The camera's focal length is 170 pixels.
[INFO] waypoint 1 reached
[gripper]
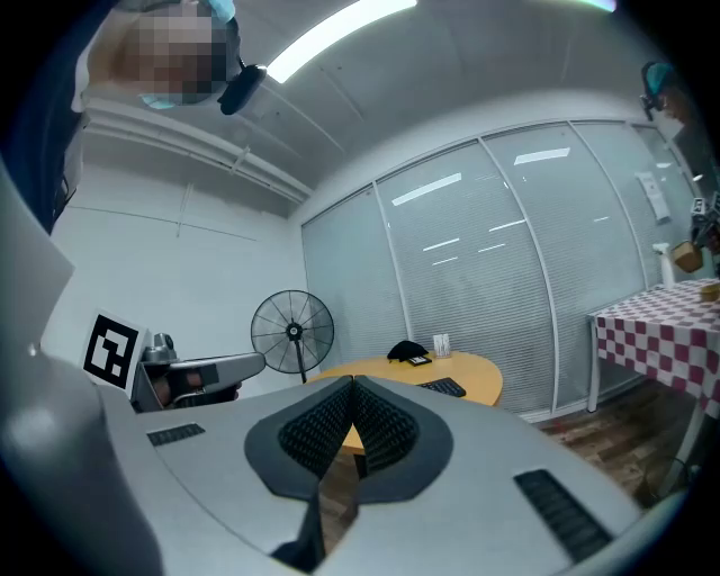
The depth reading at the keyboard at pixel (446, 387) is 0.5 metres.
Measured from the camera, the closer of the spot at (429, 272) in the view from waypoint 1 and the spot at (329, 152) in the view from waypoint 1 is the spot at (429, 272) in the view from waypoint 1.
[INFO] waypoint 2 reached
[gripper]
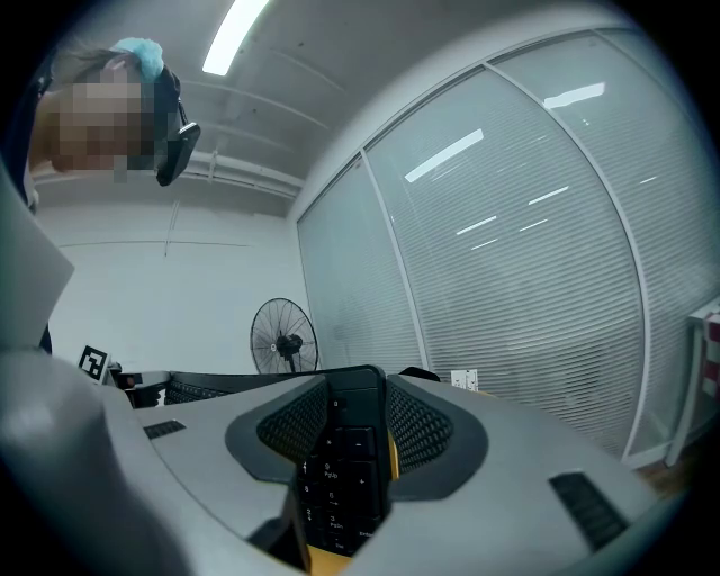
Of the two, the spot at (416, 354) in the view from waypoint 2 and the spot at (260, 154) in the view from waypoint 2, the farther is the spot at (260, 154) in the view from waypoint 2.
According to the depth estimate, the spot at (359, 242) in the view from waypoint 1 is 1.6 metres from the camera.
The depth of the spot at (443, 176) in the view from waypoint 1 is 1.2 metres.
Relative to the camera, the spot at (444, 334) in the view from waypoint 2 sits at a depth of 0.7 metres.
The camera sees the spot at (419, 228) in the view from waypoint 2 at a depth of 0.7 metres.
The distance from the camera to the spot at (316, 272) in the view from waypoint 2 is 1.3 metres.
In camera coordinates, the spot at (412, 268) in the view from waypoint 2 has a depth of 0.8 metres.
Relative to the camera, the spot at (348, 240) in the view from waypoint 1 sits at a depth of 1.7 metres.
